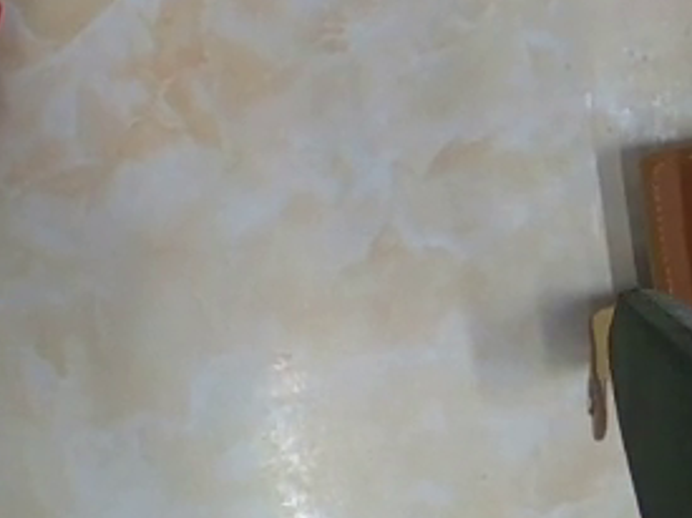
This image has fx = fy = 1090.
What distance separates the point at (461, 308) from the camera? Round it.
Around 0.32 m

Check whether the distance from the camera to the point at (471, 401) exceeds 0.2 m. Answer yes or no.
Yes

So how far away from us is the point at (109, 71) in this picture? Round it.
Around 0.30 m

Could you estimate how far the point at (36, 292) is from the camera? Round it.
Around 0.31 m

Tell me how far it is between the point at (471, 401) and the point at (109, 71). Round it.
Around 0.14 m

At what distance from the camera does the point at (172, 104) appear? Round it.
Around 0.30 m

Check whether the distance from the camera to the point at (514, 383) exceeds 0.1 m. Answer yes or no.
Yes

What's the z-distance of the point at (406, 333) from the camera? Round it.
Around 0.32 m

